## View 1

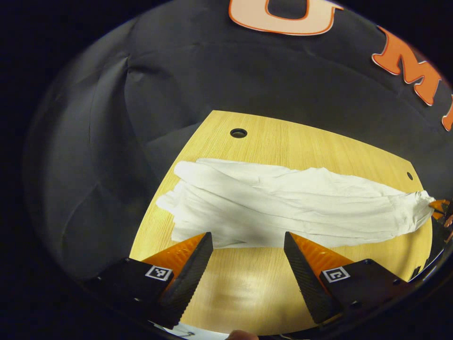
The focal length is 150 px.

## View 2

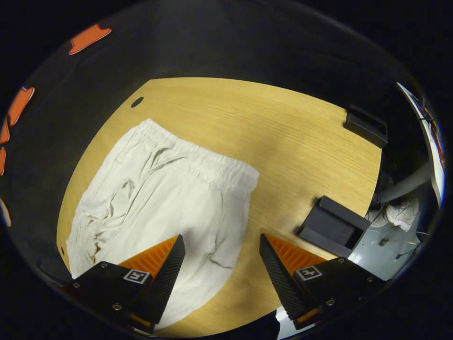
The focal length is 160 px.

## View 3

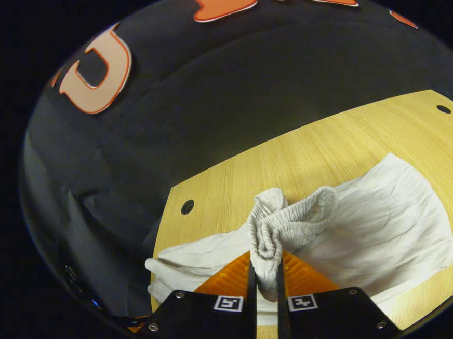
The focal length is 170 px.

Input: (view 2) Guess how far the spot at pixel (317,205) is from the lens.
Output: Approx. 15.0 centimetres.
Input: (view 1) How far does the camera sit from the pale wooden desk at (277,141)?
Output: Approx. 44.7 centimetres.
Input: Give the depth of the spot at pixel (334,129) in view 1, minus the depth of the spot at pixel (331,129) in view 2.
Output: 26.8 centimetres.
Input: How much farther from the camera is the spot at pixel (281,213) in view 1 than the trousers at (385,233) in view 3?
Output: 14.4 centimetres.
